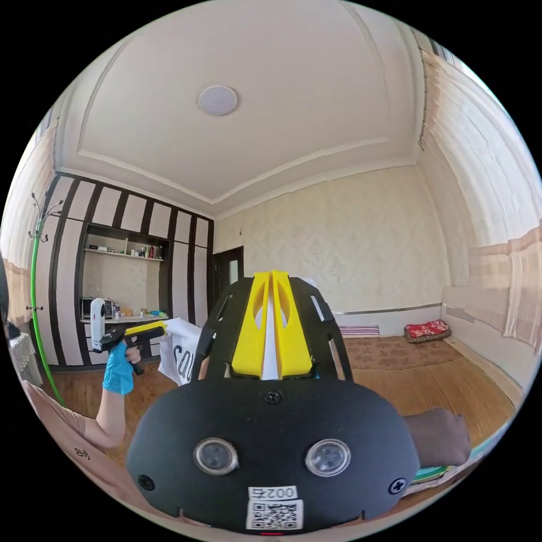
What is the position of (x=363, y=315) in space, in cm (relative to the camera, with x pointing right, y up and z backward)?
(147.7, -67.7, -229.6)

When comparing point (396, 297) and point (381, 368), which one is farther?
point (396, 297)

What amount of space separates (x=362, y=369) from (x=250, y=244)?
3.282 meters

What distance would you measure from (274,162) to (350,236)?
2008 millimetres

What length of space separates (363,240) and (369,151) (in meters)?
1.710

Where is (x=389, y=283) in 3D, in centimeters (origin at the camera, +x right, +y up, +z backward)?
(185.8, -15.1, -213.3)

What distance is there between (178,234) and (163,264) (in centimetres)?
85.4

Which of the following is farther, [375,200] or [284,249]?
[284,249]

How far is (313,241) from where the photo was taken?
2.885m

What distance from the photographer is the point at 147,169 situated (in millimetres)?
2133

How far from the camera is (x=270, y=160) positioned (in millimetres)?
2579

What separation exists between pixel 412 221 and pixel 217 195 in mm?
4207

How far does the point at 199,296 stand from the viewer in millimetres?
3870

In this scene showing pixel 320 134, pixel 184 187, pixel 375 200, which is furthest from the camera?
pixel 184 187

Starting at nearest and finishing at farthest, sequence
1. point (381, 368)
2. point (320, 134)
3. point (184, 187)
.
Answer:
point (381, 368) → point (320, 134) → point (184, 187)

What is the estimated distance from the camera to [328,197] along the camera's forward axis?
2.790 m

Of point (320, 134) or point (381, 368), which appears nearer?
point (381, 368)

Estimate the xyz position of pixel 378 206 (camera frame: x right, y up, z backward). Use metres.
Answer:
(1.849, 1.188, -2.288)

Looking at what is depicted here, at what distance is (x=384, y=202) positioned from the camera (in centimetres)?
222.6

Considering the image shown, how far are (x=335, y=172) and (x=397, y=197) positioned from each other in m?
1.315

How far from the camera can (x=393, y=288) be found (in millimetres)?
2096

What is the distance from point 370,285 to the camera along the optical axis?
229.6 cm

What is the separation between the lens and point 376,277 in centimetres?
225.8
